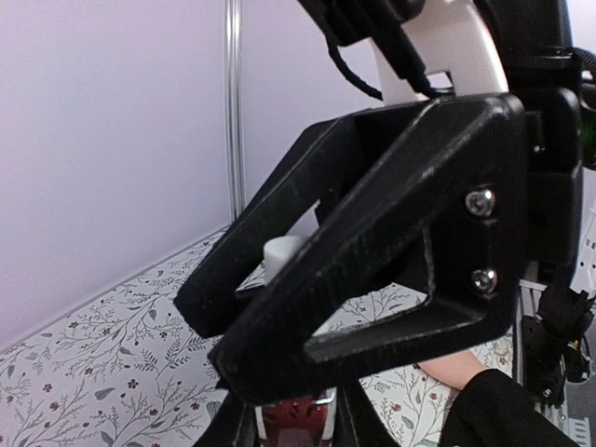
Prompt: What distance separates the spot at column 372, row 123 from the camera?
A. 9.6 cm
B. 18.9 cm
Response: A

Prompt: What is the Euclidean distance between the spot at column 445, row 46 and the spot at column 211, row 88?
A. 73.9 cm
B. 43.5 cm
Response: A

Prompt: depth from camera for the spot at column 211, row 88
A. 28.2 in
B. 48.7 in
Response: A

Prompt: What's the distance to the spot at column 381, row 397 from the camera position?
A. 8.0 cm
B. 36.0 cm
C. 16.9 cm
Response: B

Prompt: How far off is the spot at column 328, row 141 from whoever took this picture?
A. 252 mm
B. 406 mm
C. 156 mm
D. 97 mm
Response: D

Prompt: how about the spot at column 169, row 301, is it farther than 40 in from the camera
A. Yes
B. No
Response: B

